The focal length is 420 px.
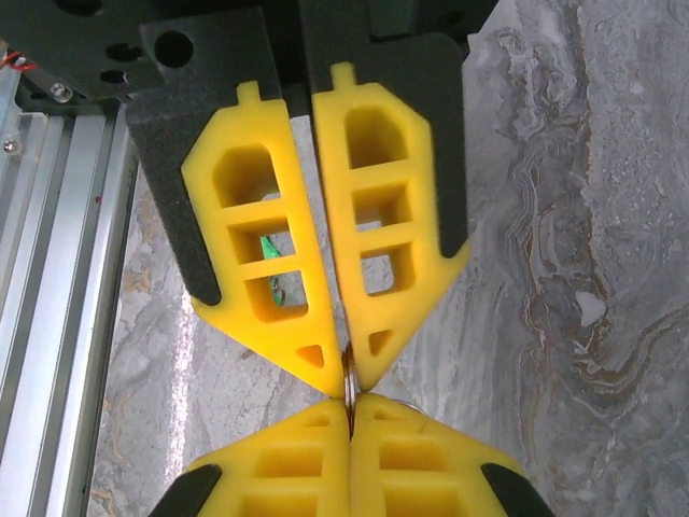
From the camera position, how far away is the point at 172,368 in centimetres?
24.5

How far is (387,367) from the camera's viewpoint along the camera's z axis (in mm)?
90

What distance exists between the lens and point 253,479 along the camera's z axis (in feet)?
0.20

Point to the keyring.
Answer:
(348, 375)

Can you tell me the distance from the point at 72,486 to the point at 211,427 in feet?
0.26

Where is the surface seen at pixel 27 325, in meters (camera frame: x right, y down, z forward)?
(-0.195, 0.041, 0.254)

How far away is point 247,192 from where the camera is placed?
0.09 meters

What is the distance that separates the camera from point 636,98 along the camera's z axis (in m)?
0.31

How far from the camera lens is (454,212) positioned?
0.261 ft

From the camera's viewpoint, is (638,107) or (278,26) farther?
(638,107)

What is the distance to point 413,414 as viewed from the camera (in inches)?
3.17

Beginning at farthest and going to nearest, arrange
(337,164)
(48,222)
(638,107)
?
1. (638,107)
2. (48,222)
3. (337,164)

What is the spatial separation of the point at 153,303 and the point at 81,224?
7.8 centimetres

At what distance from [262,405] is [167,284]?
0.314 ft

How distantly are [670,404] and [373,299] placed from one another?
251 mm

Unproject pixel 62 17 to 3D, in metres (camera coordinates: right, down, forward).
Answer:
(-0.045, -0.038, 0.066)

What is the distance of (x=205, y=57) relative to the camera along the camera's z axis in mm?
68

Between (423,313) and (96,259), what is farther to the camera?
(96,259)

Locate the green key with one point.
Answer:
(269, 247)
